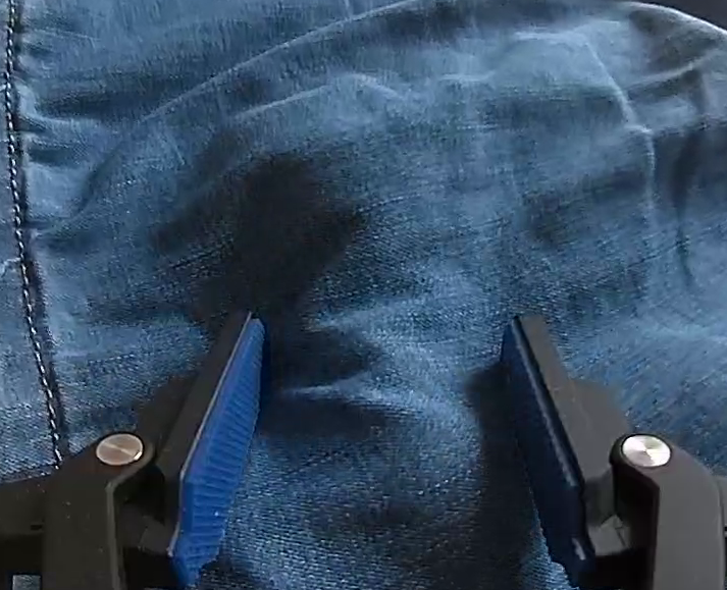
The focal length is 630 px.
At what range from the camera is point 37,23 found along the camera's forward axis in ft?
0.427

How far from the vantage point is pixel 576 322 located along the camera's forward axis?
119mm

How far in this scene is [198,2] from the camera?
142 mm

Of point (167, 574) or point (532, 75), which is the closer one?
point (167, 574)

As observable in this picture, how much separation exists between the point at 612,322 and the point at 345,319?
2.08 inches

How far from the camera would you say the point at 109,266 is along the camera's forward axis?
0.390 ft

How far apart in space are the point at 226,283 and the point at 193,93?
0.152 feet

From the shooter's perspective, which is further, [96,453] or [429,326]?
[429,326]

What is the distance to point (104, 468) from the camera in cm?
7.8

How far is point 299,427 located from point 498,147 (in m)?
0.069

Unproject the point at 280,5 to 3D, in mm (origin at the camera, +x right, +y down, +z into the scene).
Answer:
(-21, -71, 144)

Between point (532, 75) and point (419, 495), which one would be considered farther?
point (532, 75)

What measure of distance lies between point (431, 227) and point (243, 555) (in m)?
0.069

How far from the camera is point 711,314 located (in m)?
0.119

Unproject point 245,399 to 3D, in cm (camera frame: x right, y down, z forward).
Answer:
(-2.0, 1.8, 10.5)

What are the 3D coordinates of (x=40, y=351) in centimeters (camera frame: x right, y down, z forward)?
(-6.1, 1.3, 10.8)

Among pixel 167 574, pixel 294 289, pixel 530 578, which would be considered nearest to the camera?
pixel 167 574

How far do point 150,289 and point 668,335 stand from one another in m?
0.103

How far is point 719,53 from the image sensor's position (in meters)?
0.137

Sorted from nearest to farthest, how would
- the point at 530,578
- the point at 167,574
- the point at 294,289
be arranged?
the point at 167,574 < the point at 530,578 < the point at 294,289

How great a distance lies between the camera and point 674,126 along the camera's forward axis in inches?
5.13

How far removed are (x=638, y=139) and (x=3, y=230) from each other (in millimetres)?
139

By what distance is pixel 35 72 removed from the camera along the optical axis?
0.416 ft
